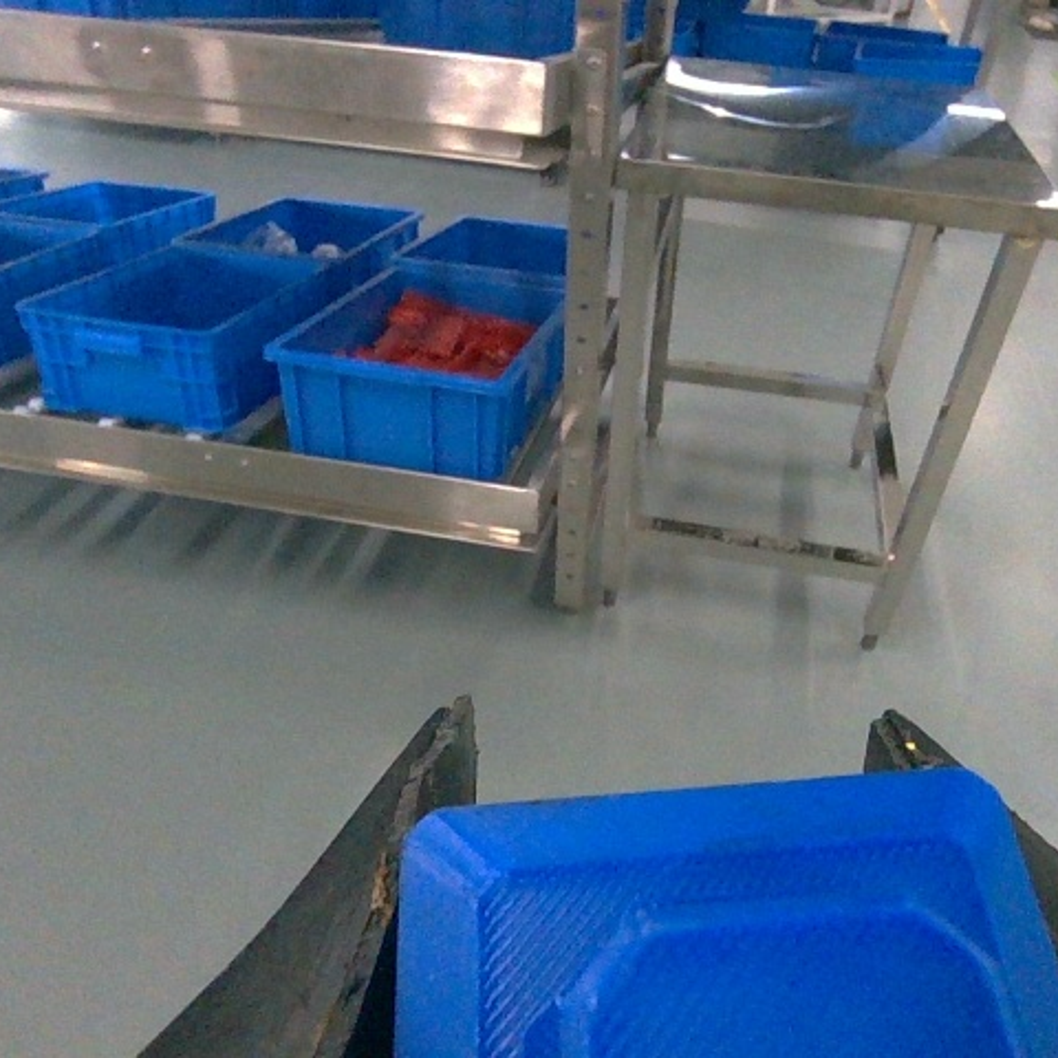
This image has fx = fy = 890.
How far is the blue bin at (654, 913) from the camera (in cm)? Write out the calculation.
Actual span ≈ 4.6 cm
Opposite edges: (402, 913), (1039, 913)
Span in pixels = 1039 − 402 = 637 px
Distance from the camera = focal length × actual span ÷ span in pixels = 890 × 4.6 ÷ 637 = 6.4 cm
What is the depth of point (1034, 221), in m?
1.060
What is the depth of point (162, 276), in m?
1.618
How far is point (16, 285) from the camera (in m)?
1.492
